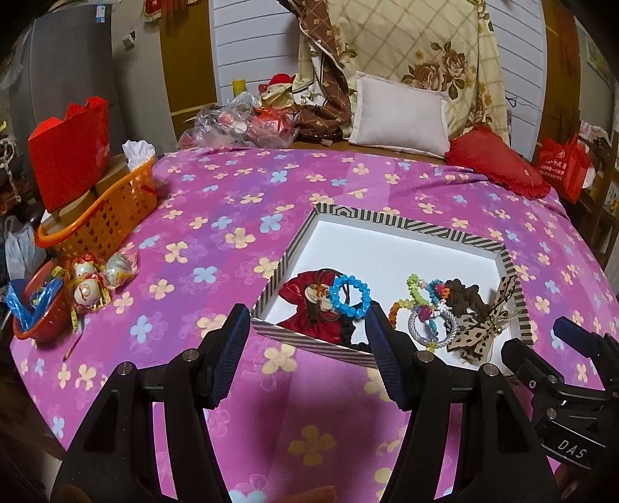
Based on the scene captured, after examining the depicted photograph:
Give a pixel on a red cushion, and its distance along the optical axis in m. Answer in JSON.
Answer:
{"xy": [495, 162], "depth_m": 0.570}

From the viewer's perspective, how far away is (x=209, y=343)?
0.084 m

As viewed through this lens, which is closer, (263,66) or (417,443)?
(417,443)

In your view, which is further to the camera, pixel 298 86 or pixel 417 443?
pixel 298 86

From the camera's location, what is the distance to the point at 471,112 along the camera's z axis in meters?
0.728

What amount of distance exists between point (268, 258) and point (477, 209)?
0.471 meters

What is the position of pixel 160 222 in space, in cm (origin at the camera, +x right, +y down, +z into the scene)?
(-30.7, -6.4, 43.3)

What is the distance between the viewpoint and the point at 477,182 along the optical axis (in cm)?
54.6

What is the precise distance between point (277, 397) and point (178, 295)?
0.196 m

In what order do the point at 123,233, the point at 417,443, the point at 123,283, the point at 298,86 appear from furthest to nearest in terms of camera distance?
the point at 298,86, the point at 123,233, the point at 123,283, the point at 417,443

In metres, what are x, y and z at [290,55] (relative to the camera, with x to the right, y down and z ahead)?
(-0.073, -0.917, 0.824)

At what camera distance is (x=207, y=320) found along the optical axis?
26.8 cm

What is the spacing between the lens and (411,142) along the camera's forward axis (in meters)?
0.764

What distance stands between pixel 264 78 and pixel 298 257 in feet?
3.425

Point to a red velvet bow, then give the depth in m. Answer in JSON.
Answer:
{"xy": [305, 309], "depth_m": 0.257}

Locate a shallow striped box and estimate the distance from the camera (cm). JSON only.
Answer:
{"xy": [456, 233], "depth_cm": 32.1}

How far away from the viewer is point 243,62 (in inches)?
34.18

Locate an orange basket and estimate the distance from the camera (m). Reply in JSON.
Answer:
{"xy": [104, 217], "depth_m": 0.330}

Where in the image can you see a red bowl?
(39, 309)

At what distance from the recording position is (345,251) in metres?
0.345

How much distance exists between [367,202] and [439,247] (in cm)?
16.2

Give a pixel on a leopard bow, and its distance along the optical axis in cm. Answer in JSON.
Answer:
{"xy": [479, 329], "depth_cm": 20.9}

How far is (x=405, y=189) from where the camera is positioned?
0.455 metres
